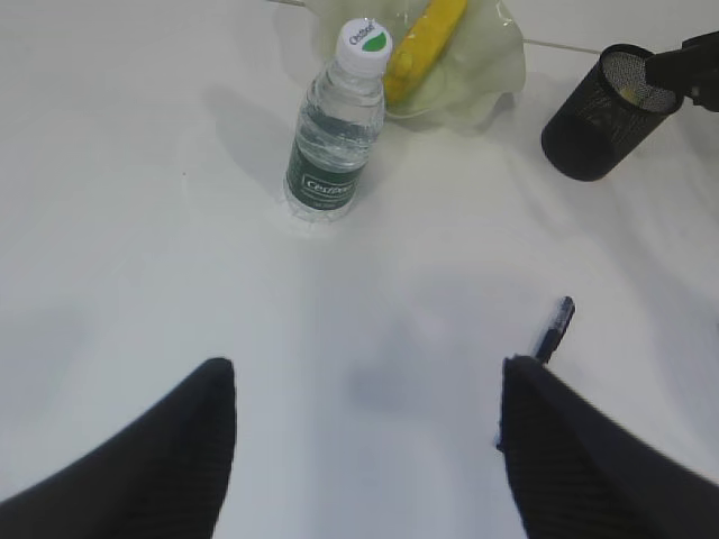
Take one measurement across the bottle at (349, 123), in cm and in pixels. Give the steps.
Real size ≈ 5.5 cm
Edges: (302, 104), (378, 135)
Size in pixels = √((378 − 302)² + (135 − 104)²) = 82 px
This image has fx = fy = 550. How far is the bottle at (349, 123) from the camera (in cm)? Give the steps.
Depth = focal length × real size / size in pixels = 550 × 5.5 / 82 = 36.9 cm
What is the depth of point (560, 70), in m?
0.621
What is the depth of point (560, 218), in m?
0.525
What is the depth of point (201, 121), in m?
0.477
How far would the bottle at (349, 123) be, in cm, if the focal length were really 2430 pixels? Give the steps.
Depth = focal length × real size / size in pixels = 2430 × 5.5 / 82 = 163.0 cm
